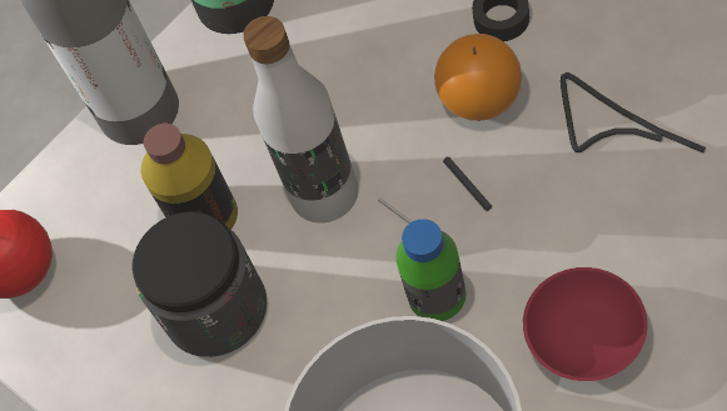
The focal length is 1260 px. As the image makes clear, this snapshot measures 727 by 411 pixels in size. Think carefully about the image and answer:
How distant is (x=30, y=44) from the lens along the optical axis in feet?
7.24

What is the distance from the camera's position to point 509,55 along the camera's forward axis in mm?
1063

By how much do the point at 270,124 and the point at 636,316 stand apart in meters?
0.32

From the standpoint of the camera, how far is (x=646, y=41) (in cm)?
111.7

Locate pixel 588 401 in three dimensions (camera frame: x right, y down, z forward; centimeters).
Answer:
(17.2, 15.0, 96.7)

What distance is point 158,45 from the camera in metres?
1.20

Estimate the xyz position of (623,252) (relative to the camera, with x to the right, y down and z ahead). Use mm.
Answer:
(211, 39, 1022)

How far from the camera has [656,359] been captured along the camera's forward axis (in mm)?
974

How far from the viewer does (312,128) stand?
960 millimetres

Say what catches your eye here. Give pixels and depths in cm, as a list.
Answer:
- bottle [431,271]: 95.1 cm
- jar [199,284]: 95.7 cm

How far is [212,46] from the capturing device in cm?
119.1

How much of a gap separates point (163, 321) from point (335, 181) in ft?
0.59

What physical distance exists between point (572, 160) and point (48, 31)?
444 millimetres

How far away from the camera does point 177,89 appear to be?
1.17 meters
